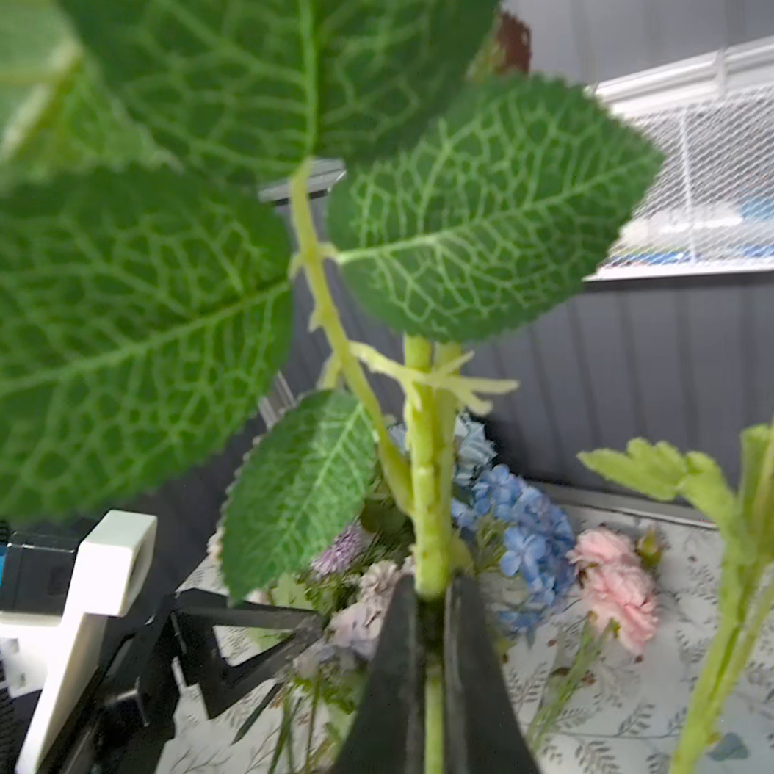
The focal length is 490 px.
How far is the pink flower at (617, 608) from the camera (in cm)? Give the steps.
True span ≈ 5.9 cm
Edges: (590, 611), (655, 605)
Apparent span = √((655 - 590)² + (611 - 605)²) = 65 px
Distance from the camera = focal length × true span / apparent span = 490 × 5.9 / 65 = 44.5 cm
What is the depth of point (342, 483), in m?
0.093
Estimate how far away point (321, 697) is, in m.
0.445
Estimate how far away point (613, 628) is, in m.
0.464
